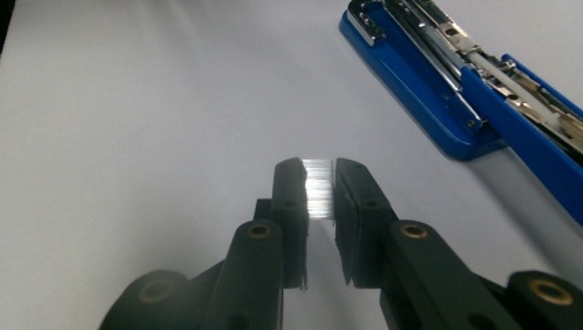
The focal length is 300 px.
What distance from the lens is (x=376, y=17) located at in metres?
0.19

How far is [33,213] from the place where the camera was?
0.15 metres

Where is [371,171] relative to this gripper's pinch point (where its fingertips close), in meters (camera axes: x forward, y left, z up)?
(0.034, -0.031, 0.006)

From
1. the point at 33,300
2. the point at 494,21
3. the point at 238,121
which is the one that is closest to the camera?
the point at 33,300

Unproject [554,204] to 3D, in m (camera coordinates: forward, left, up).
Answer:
(0.131, -0.117, -0.017)

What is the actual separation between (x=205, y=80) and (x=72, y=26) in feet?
0.46

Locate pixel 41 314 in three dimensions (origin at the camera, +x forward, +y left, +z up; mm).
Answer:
(120, 101, -60)

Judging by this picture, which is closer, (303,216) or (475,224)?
(303,216)

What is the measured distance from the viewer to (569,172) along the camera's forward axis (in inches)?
4.20

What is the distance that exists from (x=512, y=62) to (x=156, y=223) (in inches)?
7.12

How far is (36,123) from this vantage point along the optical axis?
18.0 cm

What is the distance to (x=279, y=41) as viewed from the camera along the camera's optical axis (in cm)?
20.7

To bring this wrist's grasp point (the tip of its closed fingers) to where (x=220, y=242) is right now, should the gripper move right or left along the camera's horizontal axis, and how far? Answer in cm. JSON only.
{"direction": "left", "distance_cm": 4.0}

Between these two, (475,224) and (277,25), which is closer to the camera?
(475,224)

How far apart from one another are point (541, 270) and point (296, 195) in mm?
112

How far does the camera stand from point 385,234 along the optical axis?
0.07 m

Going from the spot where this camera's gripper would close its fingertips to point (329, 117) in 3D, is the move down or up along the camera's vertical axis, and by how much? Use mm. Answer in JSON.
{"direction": "up", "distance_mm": 35}

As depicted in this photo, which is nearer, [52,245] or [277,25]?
[52,245]

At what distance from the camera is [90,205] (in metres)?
0.15

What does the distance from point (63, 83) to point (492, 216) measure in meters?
0.26

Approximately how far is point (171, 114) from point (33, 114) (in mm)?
90

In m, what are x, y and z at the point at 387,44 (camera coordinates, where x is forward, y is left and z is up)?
(0.181, -0.059, 0.074)

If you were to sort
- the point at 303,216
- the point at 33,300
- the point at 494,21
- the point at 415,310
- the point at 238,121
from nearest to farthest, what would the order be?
the point at 415,310 < the point at 303,216 < the point at 33,300 < the point at 238,121 < the point at 494,21

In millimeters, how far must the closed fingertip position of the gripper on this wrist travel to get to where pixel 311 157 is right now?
43

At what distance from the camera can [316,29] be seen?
0.696ft

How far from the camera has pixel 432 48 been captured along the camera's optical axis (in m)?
0.16

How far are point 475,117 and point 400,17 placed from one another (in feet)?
0.25
